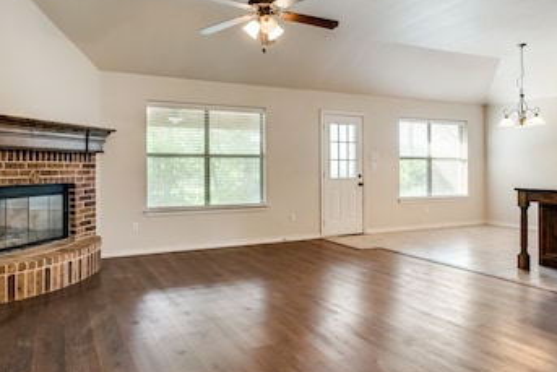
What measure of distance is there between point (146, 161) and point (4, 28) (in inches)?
94.3

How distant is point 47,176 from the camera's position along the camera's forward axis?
4354 millimetres

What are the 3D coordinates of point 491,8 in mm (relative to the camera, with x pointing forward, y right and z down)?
(4975, 2369, -2002)

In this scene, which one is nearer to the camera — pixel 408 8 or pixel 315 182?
pixel 408 8

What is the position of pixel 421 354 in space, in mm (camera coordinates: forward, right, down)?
(2852, 883, 1054)

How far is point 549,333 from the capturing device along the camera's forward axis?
3.24 meters

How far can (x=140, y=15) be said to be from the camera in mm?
4747

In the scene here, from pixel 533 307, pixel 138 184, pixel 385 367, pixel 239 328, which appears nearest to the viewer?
pixel 385 367

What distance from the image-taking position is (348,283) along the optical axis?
4532 millimetres

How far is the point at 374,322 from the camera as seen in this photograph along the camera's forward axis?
342 centimetres

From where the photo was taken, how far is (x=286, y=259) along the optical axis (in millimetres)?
5647

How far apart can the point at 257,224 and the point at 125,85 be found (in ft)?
9.19

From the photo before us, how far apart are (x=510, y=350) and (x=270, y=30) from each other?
276cm

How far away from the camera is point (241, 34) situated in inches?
213

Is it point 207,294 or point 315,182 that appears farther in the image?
point 315,182

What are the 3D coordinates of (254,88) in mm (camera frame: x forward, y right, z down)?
(6578, -397, -1509)

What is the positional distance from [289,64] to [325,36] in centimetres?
69

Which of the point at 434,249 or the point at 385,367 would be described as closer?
the point at 385,367

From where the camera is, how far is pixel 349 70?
6815 mm

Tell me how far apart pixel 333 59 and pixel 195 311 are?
4331 millimetres

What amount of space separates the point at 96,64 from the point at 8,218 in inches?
89.7

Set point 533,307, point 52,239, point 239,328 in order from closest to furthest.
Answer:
point 239,328 → point 533,307 → point 52,239

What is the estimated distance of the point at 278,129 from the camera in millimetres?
6811
